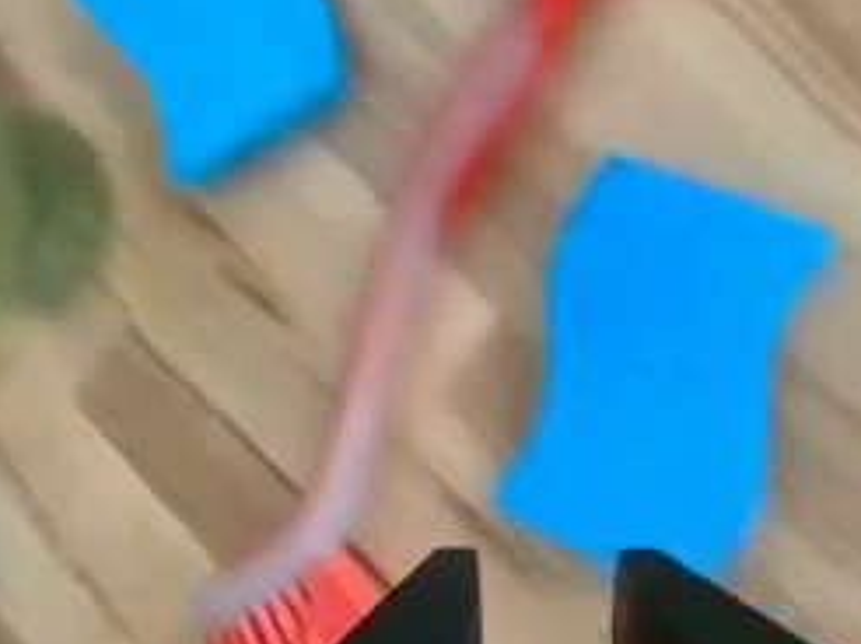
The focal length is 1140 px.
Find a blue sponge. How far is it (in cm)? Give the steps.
Position in the image: (684, 271)
Edges: (604, 568), (711, 191)
Span in the image = sqrt((711 - 604)^2 + (568 - 191)^2) = 392 px
Physical span ≈ 11.0 cm
Distance from the camera = focal length * physical span / span in the image = 1140 * 11.0 / 392 = 32.0 cm
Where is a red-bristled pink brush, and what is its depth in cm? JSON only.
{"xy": [285, 603], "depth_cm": 34.7}
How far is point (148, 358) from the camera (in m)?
0.40
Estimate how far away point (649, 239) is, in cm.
31.3
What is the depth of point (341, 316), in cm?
36.7
